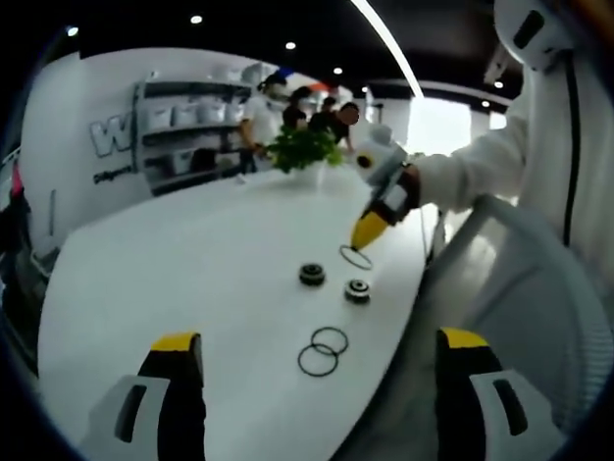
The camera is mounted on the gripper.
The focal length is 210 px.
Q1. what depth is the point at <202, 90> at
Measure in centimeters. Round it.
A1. about 188 centimeters

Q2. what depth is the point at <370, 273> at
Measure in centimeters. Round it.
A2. about 35 centimeters

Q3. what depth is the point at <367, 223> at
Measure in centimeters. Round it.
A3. about 24 centimeters

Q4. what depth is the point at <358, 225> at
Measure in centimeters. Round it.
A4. about 25 centimeters

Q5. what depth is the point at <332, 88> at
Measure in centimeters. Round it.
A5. about 387 centimeters

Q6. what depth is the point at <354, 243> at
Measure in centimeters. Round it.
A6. about 25 centimeters

